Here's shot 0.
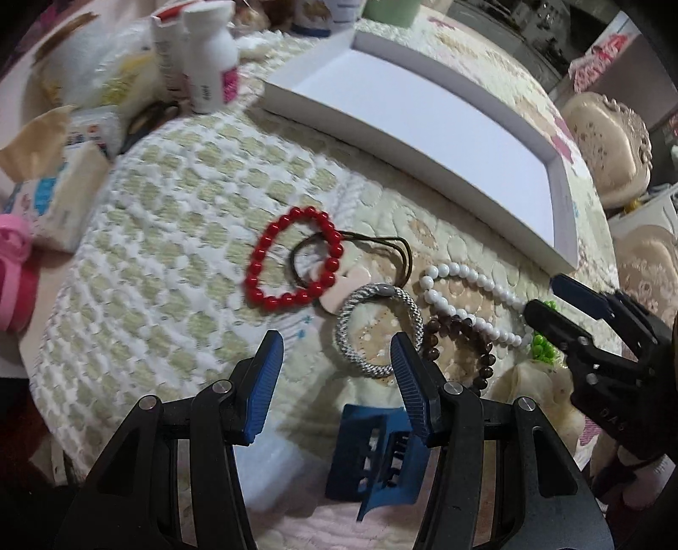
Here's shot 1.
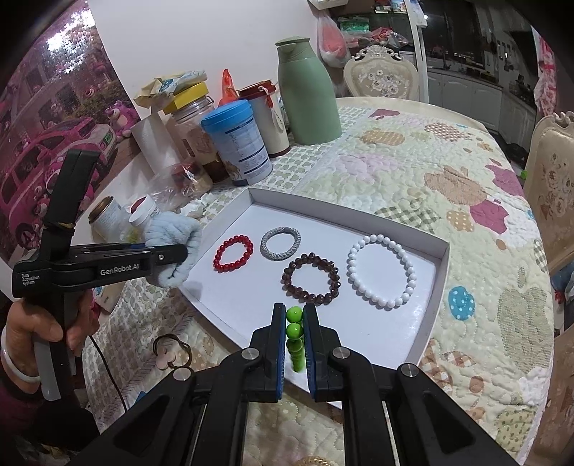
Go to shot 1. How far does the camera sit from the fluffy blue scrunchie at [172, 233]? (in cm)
The distance from the camera to the fluffy blue scrunchie at [172, 233] is 20.5 cm.

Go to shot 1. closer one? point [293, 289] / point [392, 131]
Point [293, 289] and point [392, 131] differ in depth, and the closer of them is point [293, 289].

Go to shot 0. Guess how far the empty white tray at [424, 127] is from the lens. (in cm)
The distance from the camera to the empty white tray at [424, 127] comes out to 22.0 cm.

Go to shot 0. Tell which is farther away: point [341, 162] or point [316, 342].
Between point [316, 342] and point [341, 162], the one that lies farther from the camera is point [341, 162].

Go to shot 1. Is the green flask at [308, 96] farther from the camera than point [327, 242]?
yep

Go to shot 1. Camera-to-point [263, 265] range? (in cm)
The range from the camera to point [263, 265] is 30.3 cm.

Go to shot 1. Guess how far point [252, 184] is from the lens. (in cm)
Point [252, 184] is at a depth of 45.6 cm.

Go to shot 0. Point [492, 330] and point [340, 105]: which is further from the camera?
Comparing how far point [492, 330] and point [340, 105] are from the camera, the farther is point [340, 105].

